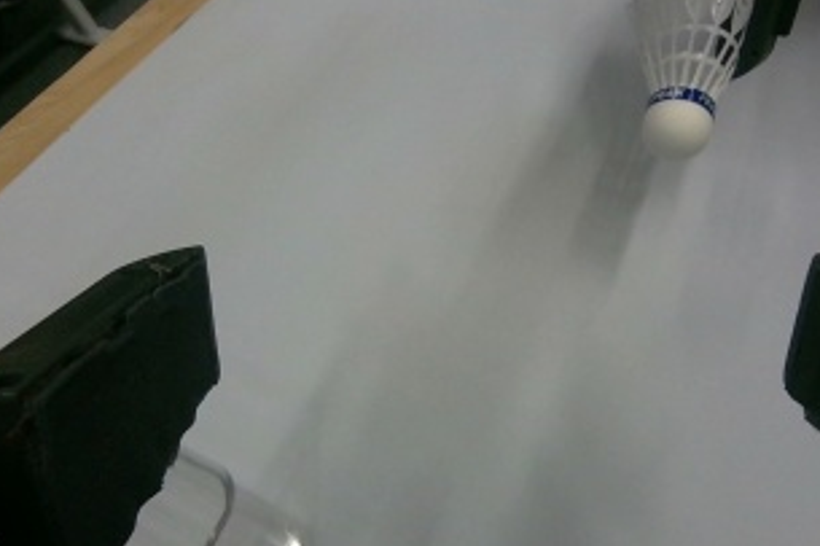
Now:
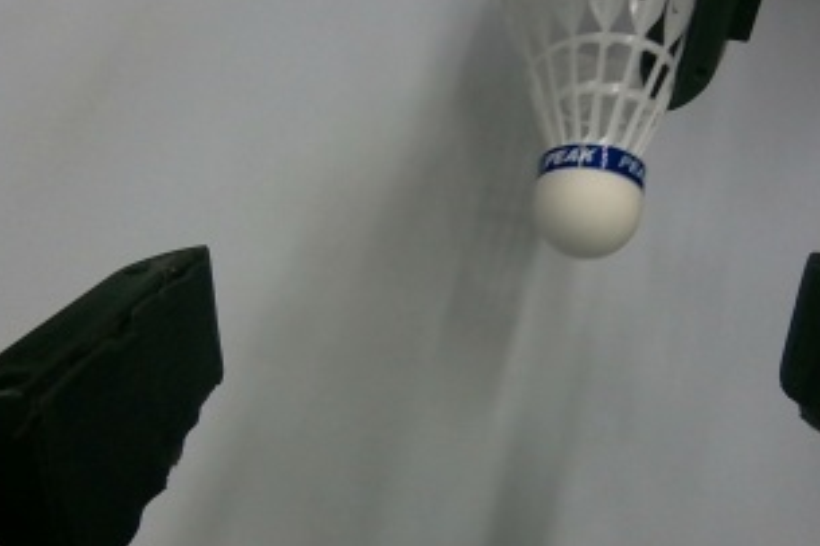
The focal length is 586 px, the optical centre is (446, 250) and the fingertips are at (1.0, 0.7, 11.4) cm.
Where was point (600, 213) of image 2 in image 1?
[685, 126]
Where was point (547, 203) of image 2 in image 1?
[651, 121]
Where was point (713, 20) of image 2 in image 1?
[764, 21]
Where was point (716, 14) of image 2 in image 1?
[766, 17]
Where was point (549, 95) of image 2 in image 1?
[657, 62]
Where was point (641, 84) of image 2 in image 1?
[715, 55]
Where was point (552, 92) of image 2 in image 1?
[659, 60]
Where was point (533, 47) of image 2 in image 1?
[648, 37]
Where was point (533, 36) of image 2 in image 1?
[648, 31]
